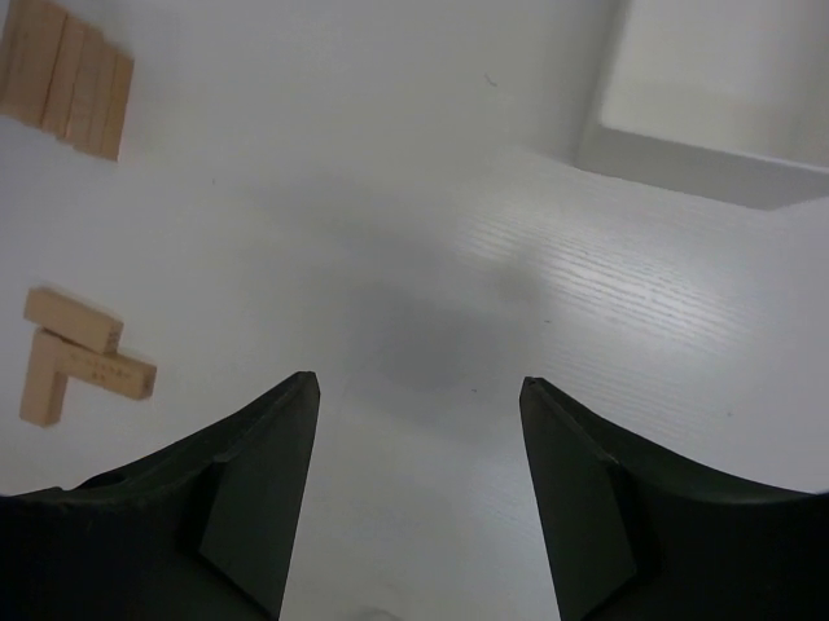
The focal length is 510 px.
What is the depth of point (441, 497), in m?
0.35
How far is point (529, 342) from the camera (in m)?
0.33
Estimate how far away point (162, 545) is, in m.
0.06
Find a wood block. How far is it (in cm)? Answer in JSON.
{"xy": [87, 326], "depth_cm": 37.8}
